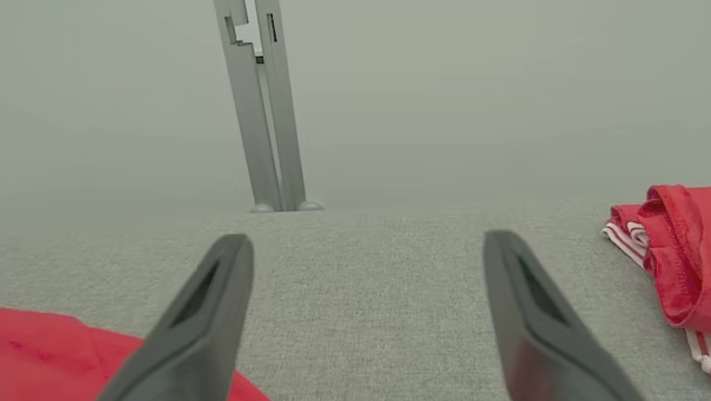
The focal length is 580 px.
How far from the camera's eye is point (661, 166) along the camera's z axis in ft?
2.500

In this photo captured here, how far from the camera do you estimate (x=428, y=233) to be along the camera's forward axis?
0.445 metres

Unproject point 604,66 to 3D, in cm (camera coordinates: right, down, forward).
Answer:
(30.5, -16.4, 71.5)

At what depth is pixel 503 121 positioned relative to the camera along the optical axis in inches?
29.66

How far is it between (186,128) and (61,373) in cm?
59.4

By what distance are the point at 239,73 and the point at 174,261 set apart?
0.391 metres

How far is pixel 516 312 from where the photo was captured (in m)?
0.088

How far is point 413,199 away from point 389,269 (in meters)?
0.421

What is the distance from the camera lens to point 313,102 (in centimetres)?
76.7

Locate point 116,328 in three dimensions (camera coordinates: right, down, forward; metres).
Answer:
(-0.147, 0.079, 0.353)

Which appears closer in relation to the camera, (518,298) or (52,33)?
(518,298)

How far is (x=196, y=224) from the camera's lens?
49.5 cm

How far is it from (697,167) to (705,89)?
104 millimetres

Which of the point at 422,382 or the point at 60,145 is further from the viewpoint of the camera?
the point at 60,145

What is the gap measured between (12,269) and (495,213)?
0.384 meters

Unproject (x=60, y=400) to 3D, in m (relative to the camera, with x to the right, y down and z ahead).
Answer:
(-0.115, 0.078, 0.222)

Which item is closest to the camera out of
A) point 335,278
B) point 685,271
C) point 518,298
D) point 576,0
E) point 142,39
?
point 518,298

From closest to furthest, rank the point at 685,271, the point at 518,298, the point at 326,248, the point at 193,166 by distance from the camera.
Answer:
the point at 518,298 < the point at 685,271 < the point at 326,248 < the point at 193,166

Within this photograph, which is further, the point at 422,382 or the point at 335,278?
the point at 335,278

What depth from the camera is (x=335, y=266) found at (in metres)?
0.404

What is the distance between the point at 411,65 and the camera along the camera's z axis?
733 mm

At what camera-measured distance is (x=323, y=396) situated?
0.290m

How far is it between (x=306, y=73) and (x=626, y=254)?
0.479m
